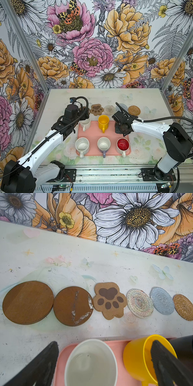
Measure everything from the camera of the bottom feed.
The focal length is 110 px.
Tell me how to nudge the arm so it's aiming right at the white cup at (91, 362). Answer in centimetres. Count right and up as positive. (-3.1, -17.4)
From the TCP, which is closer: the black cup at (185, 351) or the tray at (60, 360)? tray
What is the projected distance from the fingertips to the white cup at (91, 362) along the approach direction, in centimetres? 9.1
